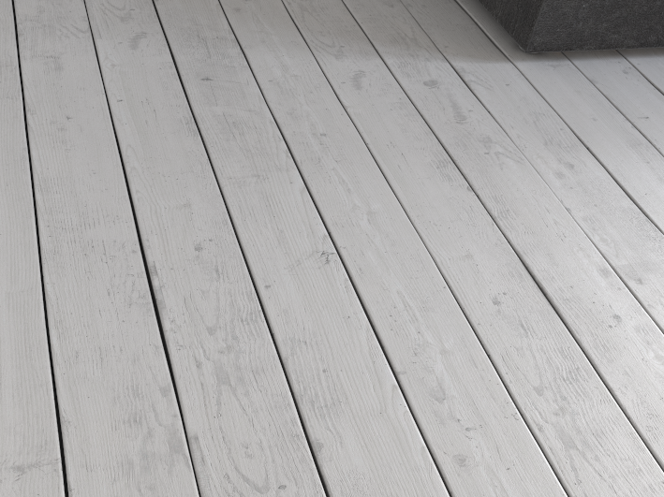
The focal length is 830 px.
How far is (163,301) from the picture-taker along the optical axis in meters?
1.36

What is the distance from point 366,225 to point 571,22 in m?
0.92

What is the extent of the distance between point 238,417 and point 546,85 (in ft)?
4.25

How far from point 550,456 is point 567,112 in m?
1.02

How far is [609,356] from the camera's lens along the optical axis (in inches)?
56.9

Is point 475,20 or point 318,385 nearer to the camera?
point 318,385

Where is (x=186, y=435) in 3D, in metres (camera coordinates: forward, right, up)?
(1.19, -0.21, -0.27)

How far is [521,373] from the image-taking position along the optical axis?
4.54 ft

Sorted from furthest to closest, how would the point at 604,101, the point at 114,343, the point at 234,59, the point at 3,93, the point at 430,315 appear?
the point at 604,101 > the point at 234,59 > the point at 3,93 > the point at 430,315 > the point at 114,343

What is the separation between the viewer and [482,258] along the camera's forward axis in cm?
158

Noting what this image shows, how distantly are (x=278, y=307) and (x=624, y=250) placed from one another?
0.72 m

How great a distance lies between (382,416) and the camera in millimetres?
1272

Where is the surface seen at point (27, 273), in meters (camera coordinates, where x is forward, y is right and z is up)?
(1.36, -0.51, -0.04)

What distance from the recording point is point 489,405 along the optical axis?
1.32 metres

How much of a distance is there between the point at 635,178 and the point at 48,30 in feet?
4.56

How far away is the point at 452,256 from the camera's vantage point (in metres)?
1.57

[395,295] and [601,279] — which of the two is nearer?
[395,295]

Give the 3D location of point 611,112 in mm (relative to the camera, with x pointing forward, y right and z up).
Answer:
(2064, 676, 330)

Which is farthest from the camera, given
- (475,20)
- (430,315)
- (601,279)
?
(475,20)

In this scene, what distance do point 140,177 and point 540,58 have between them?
1.17 m

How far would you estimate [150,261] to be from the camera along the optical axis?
1.43 m

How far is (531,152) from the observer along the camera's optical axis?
188 centimetres

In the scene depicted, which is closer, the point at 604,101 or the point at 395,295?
the point at 395,295
